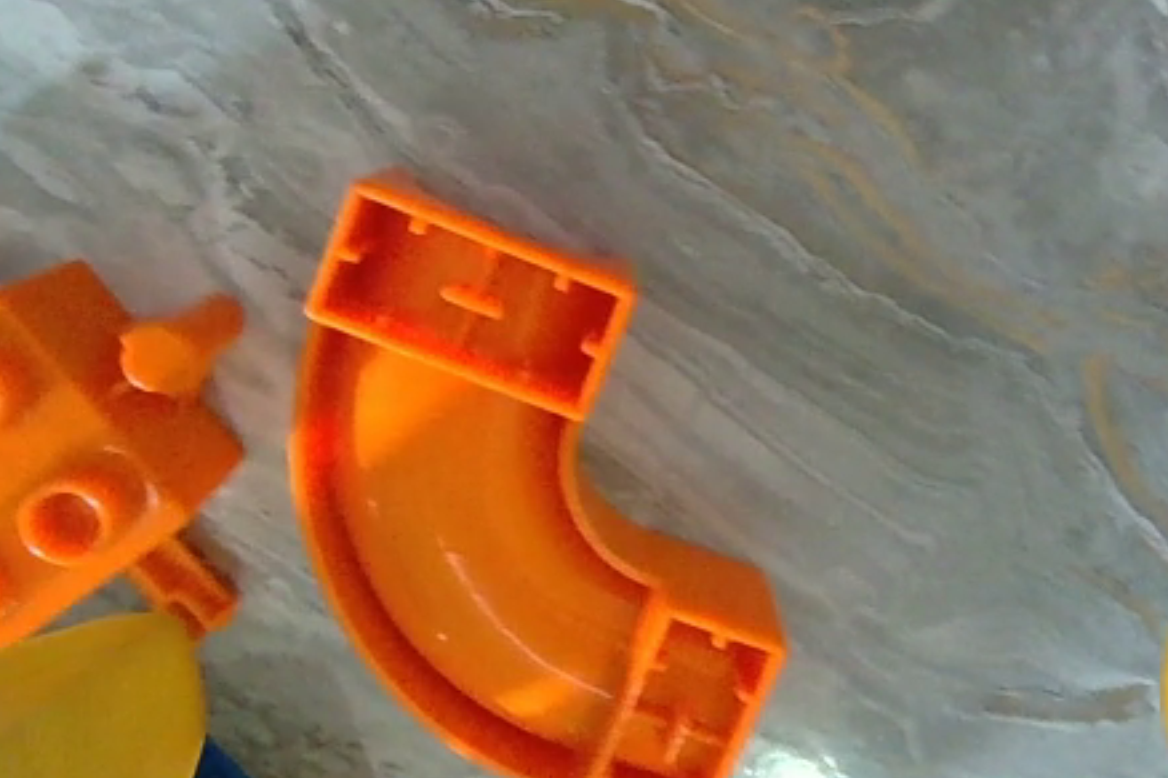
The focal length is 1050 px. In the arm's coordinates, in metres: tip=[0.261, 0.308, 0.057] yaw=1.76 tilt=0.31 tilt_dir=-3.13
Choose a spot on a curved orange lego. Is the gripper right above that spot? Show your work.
Curved orange lego: at (596, 656)
Spot straight below the gripper: (663, 497)
Gap right in the image ≈ -0.009 m
Gap up in the image ≈ -0.015 m
Image right, in the arm's axes = (cos(yaw), sin(yaw)) = (cos(1.76), sin(1.76)) = (-0.188, 0.982)
Image up, in the arm's axes = (-sin(yaw), cos(yaw)) = (-0.982, -0.188)
Move = gap right * image right + gap up * image up = -0.009 * (-0.188, 0.982) + (-0.015) * (-0.982, -0.188) = (0.016, -0.006) m
New position = tip + move = (0.261, 0.308) + (0.016, -0.006) = (0.277, 0.302) m
Distance to move = sqrt(0.016^2 + (-0.006)^2) = 0.017 m
Lined up (within 0.02 m)? 0.017 < 0.02, so yes
